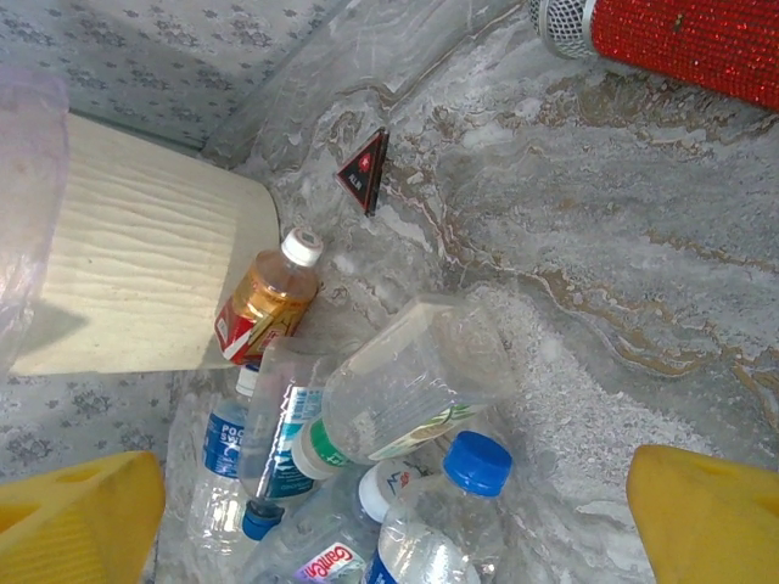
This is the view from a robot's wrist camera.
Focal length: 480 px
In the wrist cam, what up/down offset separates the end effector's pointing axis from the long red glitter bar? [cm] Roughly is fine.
8 centimetres up
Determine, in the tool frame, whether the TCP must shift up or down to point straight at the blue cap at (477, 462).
Down
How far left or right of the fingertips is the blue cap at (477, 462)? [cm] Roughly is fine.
4 centimetres right
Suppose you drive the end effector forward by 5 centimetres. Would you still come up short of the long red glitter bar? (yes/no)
Yes
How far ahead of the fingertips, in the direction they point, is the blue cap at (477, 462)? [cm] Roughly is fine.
10 centimetres
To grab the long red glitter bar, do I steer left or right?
Right
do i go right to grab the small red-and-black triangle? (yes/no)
No
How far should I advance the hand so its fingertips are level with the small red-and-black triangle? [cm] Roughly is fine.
31 centimetres
